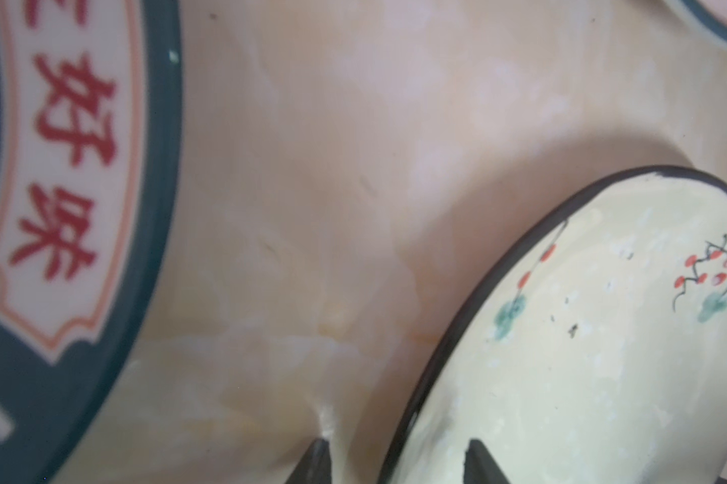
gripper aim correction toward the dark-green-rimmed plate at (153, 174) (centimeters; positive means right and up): -4, 8
